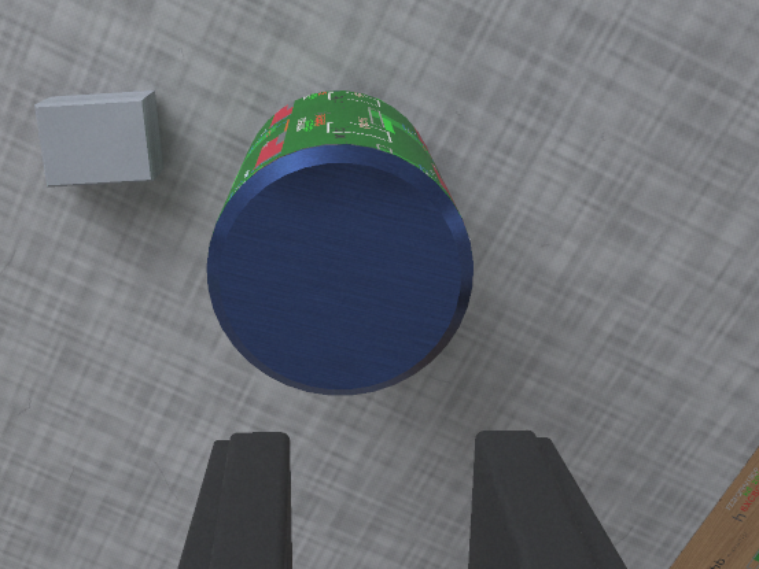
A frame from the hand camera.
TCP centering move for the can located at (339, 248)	Left 0.002 m, then up 0.002 m.
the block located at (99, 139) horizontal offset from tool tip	Left 0.087 m.
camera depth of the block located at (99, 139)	0.324 m.
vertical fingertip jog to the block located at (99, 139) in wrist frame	Up 0.013 m.
